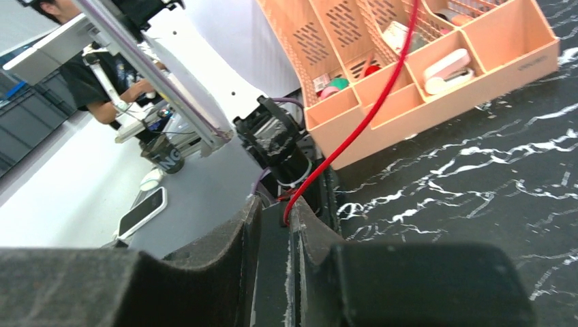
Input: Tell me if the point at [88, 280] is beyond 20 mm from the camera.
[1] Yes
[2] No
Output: 1
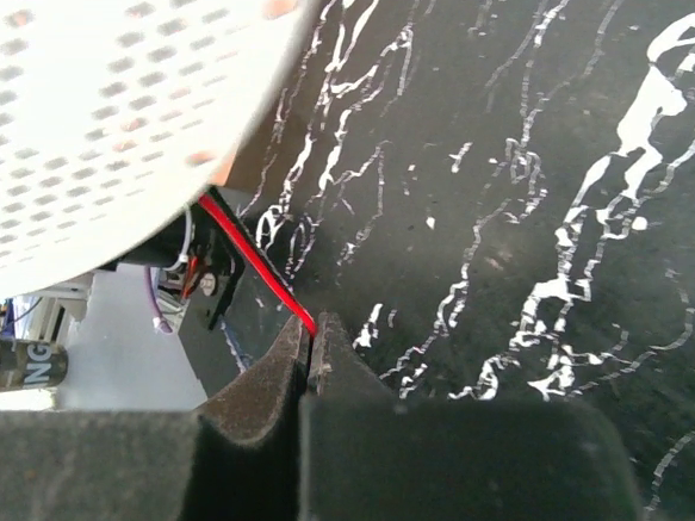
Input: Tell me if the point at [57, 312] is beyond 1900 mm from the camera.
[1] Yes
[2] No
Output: 2
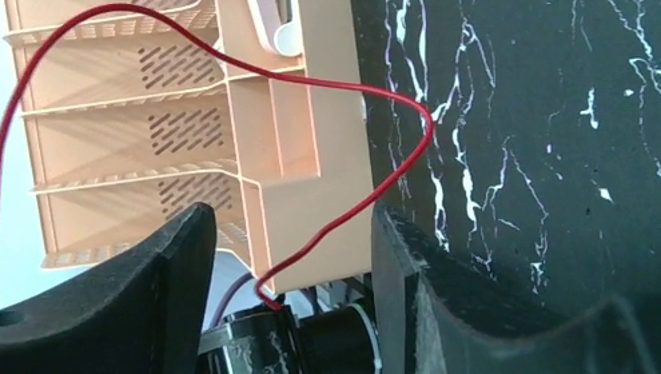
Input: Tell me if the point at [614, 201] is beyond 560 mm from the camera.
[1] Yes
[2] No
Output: 2
